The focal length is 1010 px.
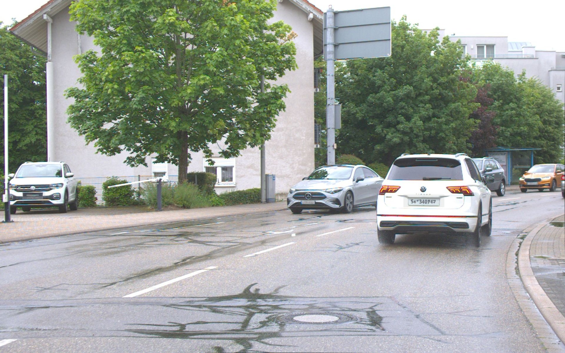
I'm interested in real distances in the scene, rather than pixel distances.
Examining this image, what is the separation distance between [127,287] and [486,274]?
5.12 meters

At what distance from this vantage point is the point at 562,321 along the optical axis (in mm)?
9686

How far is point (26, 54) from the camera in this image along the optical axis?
76.9 m

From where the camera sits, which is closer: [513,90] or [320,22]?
[320,22]

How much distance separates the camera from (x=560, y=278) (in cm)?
1331

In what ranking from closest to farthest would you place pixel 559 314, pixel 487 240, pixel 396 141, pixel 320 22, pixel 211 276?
pixel 559 314, pixel 211 276, pixel 487 240, pixel 320 22, pixel 396 141

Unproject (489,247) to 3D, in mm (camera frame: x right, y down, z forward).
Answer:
(3505, 1241, 16908)

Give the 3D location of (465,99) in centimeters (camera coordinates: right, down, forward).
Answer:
(956, -376, 5209)

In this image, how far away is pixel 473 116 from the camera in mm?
60658

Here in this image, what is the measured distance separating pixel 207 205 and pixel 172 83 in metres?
4.01

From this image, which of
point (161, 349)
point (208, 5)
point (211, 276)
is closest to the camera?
point (161, 349)

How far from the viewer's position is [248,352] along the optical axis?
800cm

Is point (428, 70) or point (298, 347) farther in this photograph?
point (428, 70)

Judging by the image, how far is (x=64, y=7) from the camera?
44612 millimetres

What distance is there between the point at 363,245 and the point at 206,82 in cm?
1387

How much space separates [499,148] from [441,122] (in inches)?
523

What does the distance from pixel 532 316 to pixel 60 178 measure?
70.8 feet

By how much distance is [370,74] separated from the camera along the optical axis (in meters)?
50.1

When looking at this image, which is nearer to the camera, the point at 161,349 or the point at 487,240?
the point at 161,349

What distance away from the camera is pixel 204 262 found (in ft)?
49.1

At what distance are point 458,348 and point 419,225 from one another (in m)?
8.60

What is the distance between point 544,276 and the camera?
13644mm

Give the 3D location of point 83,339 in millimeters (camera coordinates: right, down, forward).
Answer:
(-1642, 1377, 8412)
